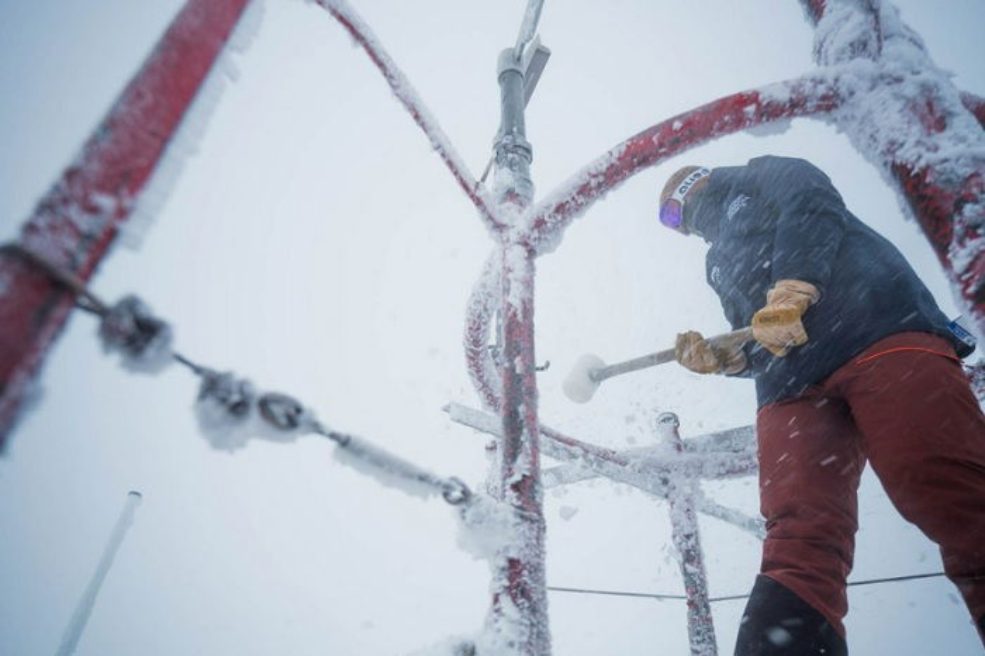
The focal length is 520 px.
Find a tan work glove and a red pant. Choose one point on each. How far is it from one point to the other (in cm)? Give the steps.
Tan work glove: at (784, 316), depth ~ 126.0 cm
Red pant: at (899, 448), depth ~ 103.4 cm
Difference in the image plane ~ 28.7 cm
Depth difference = 126.0 - 103.4 = 22.6 cm
Distance = sqrt(difference in the image plane**2 + depth difference**2) = sqrt(28.7**2 + 22.6**2) = 36.5 cm
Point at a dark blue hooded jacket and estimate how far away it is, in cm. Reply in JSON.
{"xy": [815, 252], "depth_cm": 127.8}
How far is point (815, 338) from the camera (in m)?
1.29
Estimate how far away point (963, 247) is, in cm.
84.0
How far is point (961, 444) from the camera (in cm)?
97.8
